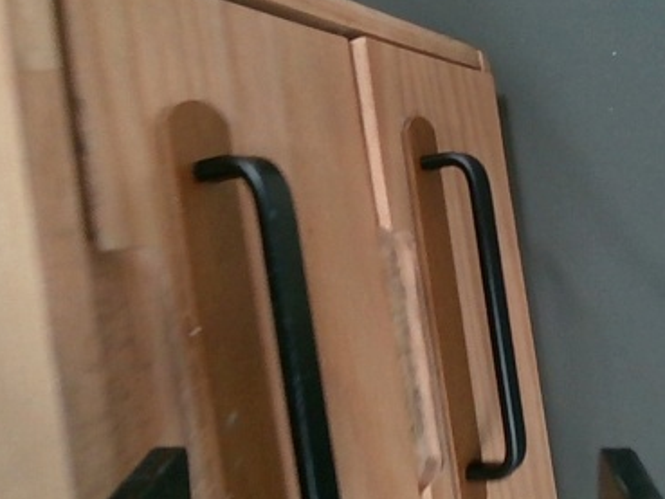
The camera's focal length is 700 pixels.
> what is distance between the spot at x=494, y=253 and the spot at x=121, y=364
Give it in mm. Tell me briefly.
207 millimeters
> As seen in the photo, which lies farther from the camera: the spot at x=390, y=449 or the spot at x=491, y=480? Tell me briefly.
Probably the spot at x=491, y=480.
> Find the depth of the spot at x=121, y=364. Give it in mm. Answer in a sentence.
I'd estimate 197 millimeters.
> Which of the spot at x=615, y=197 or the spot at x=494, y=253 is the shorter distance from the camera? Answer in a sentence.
I'd say the spot at x=494, y=253.
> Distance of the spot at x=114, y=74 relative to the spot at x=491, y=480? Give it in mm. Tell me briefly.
Somewhere around 259 millimeters.
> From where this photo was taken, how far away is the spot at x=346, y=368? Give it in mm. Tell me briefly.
275 millimeters.
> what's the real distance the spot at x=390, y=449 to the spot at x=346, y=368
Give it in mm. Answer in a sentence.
I'd say 44 millimeters.
